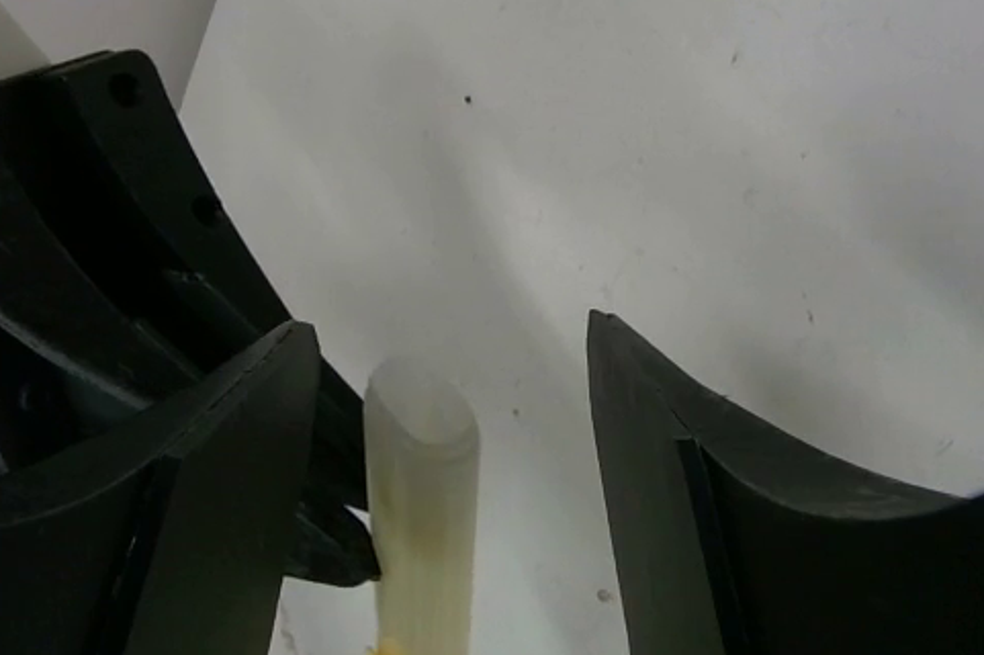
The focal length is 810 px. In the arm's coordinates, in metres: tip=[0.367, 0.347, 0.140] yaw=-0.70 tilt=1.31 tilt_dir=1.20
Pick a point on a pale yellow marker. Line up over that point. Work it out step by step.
Pale yellow marker: at (420, 426)
Going straight down, the gripper lands at: (783, 370)
Offset right in the image ≈ -0.001 m
Offset up in the image ≈ -0.016 m
Image right, in the arm's axes = (cos(yaw), sin(yaw)) = (cos(-0.70), sin(-0.70)) = (0.765, -0.644)
Image up, in the arm's axes = (-sin(yaw), cos(yaw)) = (0.644, 0.765)
Move = offset right * image right + offset up * image up = -0.001 * (0.765, -0.644) + (-0.016) * (0.644, 0.765) = (-0.011, -0.012) m
Target = tip + move = (0.367, 0.347) + (-0.011, -0.012) = (0.356, 0.335) m
Distance to move = sqrt((-0.011)^2 + (-0.012)^2) = 0.016 m
Already lined up (within 0.02 m)? 0.016 < 0.02, so yes
